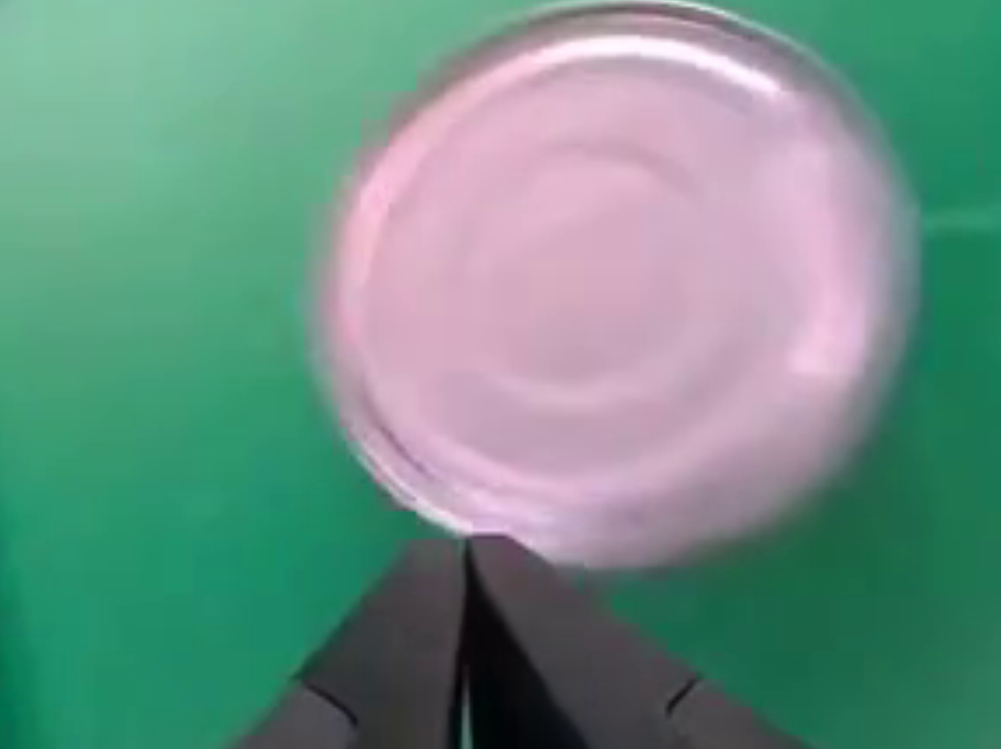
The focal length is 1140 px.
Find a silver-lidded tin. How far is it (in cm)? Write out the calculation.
Pixel: (614, 313)
Edge pixels: (340, 199), (898, 361)
Size in the image = sqrt((898 - 340)**2 + (361 - 199)**2) = 581 px
Real size ~ 9.0 cm
Depth = focal length * real size / size in the image = 1140 * 9.0 / 581 = 17.7 cm
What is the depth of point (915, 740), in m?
0.167
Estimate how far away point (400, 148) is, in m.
0.189
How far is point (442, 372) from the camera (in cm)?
17.7
